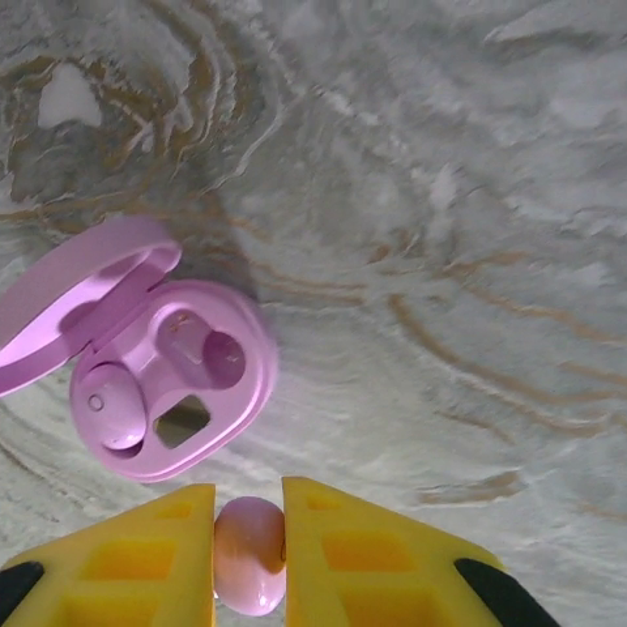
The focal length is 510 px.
Query: Does the claw lie to the left of the pink charging case at pixel (176, 346) here? Reply YES or NO.
Result: NO
Query: Is the earbud at pixel (106, 401) more than 2 centimeters out of line with the gripper's direction of pointing? Reply YES or NO.
Result: YES
Query: Should the gripper go up or down in the frame to approach the pink charging case at pixel (176, 346)?
Result: up
